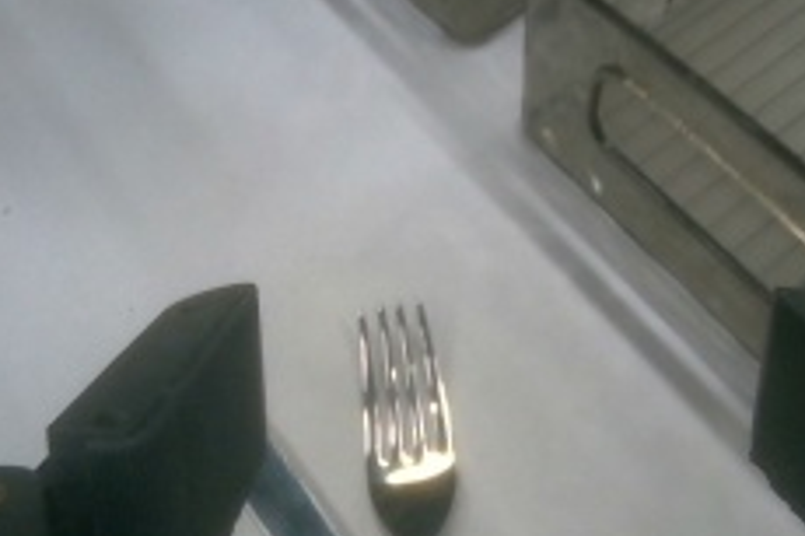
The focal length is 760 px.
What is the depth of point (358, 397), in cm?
21.8
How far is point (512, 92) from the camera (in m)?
0.260
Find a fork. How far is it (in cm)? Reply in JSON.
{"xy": [407, 415], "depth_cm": 21.5}
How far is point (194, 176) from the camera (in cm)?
25.3
